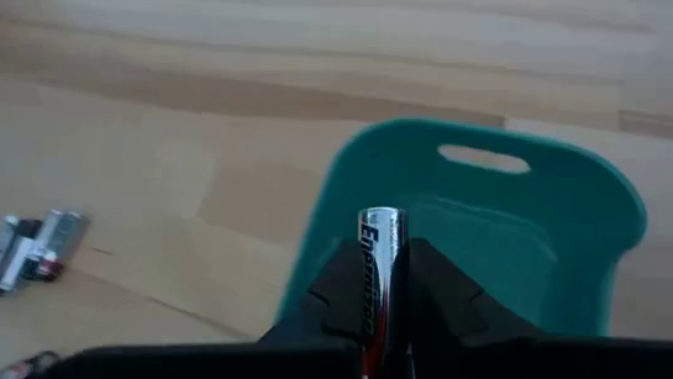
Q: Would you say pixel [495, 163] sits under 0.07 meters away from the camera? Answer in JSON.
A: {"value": false}
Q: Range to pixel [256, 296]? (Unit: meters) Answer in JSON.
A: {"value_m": 0.206}
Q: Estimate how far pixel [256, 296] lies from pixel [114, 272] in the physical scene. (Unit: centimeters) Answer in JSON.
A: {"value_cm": 9.3}
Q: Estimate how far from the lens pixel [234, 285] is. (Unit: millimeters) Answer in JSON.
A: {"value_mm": 211}
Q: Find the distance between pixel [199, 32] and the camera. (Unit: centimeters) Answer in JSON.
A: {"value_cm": 27.8}
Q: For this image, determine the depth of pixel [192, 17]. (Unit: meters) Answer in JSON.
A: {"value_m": 0.285}
